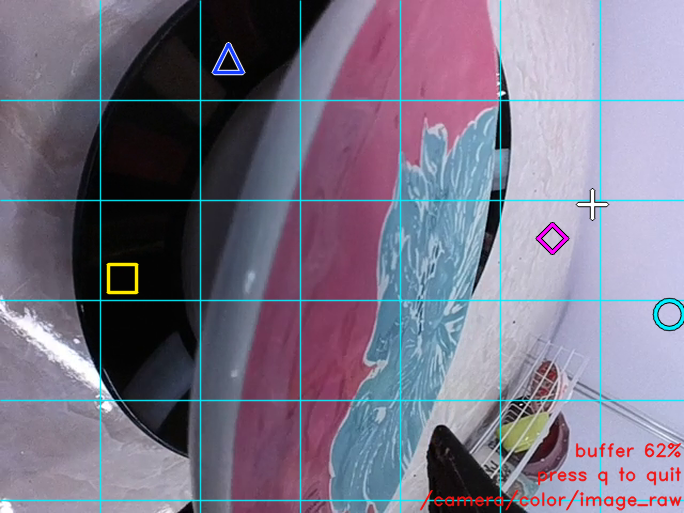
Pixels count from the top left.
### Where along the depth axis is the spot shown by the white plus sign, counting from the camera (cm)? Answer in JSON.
{"value_cm": 56.4}

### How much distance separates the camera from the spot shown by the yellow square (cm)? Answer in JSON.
{"value_cm": 8.1}

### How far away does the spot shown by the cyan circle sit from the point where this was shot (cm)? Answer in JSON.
{"value_cm": 54.4}

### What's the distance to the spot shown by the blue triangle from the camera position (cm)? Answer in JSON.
{"value_cm": 7.7}

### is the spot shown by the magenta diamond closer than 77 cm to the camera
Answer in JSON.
{"value": true}

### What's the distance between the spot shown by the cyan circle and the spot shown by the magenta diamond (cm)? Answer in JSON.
{"value_cm": 39.8}

